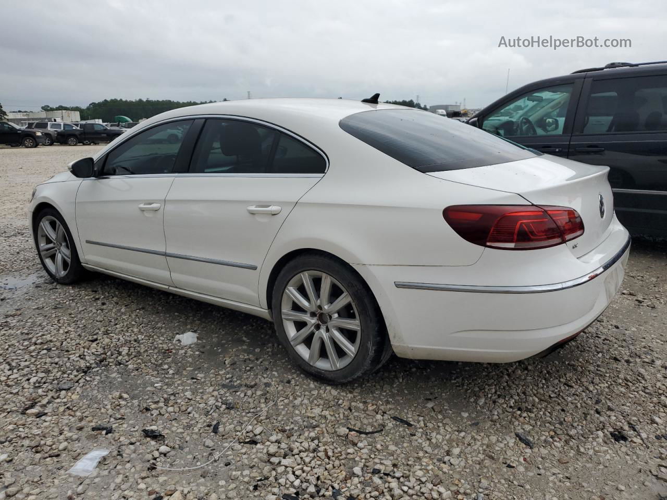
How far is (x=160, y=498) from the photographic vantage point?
6.95ft

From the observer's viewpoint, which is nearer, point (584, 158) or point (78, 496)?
point (78, 496)

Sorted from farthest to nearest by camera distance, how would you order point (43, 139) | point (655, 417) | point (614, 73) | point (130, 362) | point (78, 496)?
point (43, 139) > point (614, 73) > point (130, 362) > point (655, 417) > point (78, 496)

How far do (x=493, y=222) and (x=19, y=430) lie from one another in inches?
97.5

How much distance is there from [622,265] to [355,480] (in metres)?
1.85

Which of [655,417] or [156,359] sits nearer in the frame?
[655,417]

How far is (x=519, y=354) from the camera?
237 cm

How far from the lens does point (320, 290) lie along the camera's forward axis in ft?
9.21

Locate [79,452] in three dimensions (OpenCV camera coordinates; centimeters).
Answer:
(-117, 93, 240)

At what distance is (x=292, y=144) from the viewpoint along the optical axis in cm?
298

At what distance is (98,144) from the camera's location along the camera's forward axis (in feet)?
114

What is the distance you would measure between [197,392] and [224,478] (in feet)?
2.43

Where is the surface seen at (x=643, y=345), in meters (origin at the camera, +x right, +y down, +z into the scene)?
(1.99, 0.61, 3.35)

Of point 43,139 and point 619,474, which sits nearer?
point 619,474

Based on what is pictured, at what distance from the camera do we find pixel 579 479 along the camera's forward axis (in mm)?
2182

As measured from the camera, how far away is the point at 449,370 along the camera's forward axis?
3.09 m

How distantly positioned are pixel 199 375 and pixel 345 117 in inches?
68.1

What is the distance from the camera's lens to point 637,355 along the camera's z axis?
10.5ft

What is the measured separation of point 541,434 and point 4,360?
10.4 ft

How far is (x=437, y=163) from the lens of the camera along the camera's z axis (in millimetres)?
2619

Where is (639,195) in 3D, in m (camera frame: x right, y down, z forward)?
(2.89, -0.51, 4.91)

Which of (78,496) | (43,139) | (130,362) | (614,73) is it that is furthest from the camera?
(43,139)

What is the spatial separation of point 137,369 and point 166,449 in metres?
0.88
